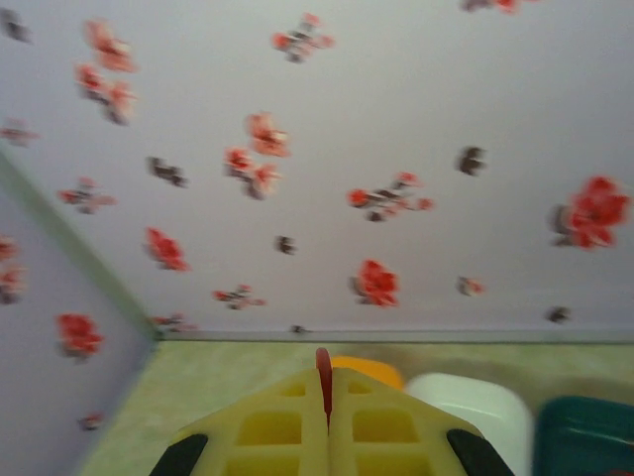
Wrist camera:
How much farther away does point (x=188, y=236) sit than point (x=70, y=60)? 18 cm
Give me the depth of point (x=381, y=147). 52 cm
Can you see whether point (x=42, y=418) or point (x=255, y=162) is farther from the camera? point (x=42, y=418)
